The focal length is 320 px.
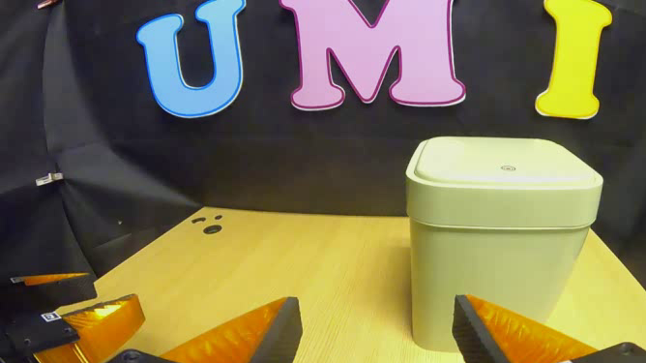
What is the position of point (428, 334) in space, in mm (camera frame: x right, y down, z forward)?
(123, 219, 328)

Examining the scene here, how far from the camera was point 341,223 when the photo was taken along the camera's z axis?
758 mm

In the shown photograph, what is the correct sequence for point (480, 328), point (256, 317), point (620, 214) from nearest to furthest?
1. point (480, 328)
2. point (256, 317)
3. point (620, 214)

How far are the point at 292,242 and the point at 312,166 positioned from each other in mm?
202

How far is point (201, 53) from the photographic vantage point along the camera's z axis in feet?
1.982

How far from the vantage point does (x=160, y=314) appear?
0.472m

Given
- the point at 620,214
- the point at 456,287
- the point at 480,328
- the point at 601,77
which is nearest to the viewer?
the point at 480,328

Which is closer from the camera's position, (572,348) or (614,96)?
(572,348)

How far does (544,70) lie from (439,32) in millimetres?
226

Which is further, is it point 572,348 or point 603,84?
point 603,84

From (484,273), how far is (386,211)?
1.552 ft

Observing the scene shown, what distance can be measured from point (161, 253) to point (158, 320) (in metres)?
0.272

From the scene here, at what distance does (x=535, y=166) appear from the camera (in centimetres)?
25.0

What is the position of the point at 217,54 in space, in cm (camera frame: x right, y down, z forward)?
(-24.1, -30.6, 60.0)

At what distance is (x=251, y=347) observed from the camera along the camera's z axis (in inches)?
4.00

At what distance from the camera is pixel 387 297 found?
470 mm

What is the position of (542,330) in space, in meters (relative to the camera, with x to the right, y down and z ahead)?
(0.083, 0.070, 0.087)

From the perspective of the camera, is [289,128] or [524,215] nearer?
[524,215]

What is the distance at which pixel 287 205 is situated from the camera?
32.00 inches

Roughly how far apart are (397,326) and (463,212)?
26.0cm

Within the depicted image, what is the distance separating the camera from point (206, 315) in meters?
0.475

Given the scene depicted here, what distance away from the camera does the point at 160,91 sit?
66.4cm

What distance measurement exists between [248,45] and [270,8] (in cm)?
10.3
